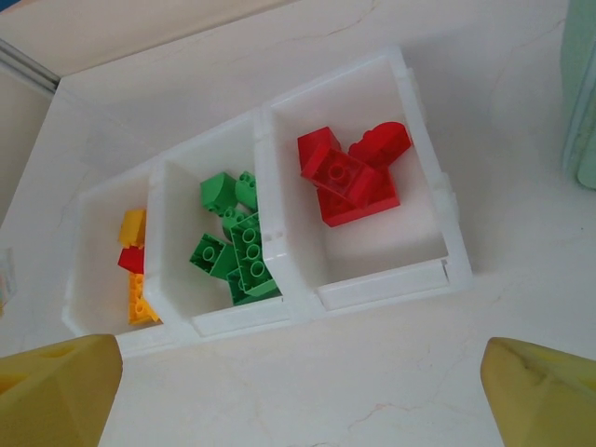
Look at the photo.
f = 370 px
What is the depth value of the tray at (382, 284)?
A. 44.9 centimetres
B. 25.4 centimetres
B. 25.4 centimetres
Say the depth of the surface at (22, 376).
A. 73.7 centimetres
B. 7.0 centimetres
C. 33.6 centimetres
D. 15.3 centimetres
B. 7.0 centimetres
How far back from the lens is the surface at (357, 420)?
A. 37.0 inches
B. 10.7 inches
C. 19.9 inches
B. 10.7 inches
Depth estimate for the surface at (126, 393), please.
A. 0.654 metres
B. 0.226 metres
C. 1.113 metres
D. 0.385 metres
D. 0.385 metres
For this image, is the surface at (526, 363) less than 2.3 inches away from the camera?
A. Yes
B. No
B. No
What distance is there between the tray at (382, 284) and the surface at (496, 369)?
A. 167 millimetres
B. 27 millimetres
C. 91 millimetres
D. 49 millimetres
A. 167 millimetres
